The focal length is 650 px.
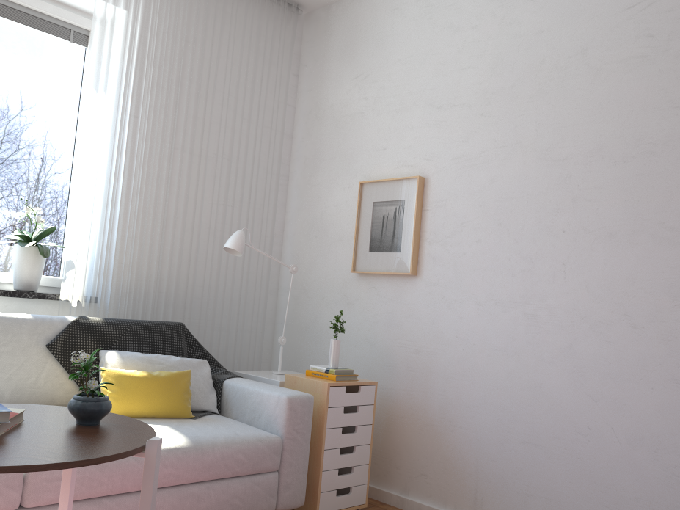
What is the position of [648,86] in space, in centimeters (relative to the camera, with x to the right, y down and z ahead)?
(128, -69, 270)

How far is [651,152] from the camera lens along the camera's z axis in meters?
2.66

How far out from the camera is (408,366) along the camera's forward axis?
339 cm

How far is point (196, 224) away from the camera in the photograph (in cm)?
367

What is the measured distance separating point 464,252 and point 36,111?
2306 mm

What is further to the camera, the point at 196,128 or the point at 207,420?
the point at 196,128

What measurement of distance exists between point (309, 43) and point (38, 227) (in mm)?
2053

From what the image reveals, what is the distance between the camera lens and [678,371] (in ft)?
8.16

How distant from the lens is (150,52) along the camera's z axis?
11.3ft

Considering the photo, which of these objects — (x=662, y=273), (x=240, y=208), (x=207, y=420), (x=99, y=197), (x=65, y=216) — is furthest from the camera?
(x=240, y=208)

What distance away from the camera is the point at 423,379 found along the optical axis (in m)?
3.31

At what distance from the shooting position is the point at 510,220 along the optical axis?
3077 mm

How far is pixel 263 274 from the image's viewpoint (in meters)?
4.03

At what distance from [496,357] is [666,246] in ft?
2.91

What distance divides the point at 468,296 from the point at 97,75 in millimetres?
2137

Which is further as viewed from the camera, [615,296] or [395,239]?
[395,239]

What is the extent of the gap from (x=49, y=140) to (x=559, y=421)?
286 centimetres

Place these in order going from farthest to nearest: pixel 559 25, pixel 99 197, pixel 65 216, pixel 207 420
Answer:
1. pixel 65 216
2. pixel 99 197
3. pixel 559 25
4. pixel 207 420

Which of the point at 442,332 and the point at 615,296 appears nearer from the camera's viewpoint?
the point at 615,296

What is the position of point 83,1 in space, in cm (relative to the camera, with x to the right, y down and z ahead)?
(-132, -131, 338)

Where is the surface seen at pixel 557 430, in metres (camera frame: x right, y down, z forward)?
(0.94, 0.76, 2.79)

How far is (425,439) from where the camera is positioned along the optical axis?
128 inches

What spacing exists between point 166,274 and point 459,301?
1.57 m
